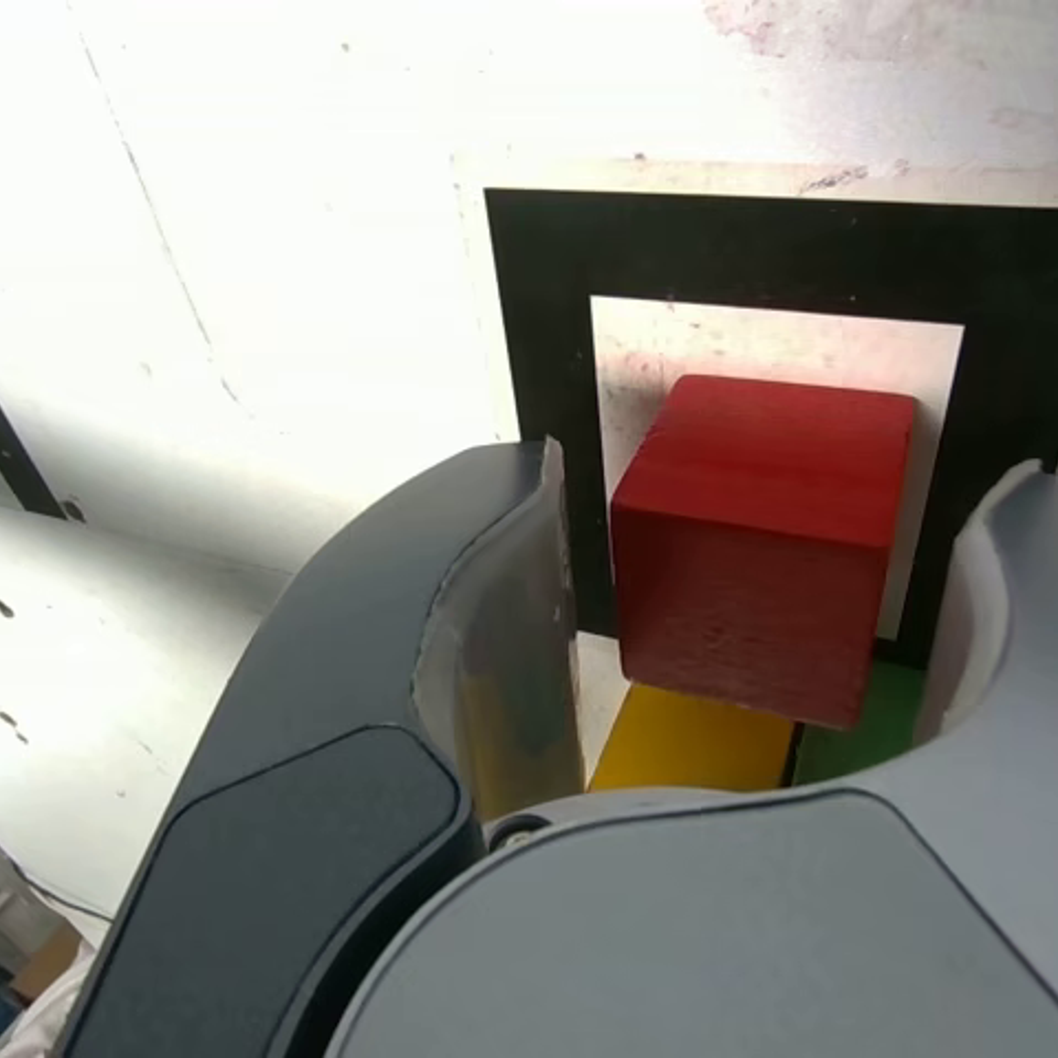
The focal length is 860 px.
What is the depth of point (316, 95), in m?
0.15
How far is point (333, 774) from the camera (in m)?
0.07
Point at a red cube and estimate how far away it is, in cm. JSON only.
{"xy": [752, 516], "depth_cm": 12.5}
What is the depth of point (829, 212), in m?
0.13
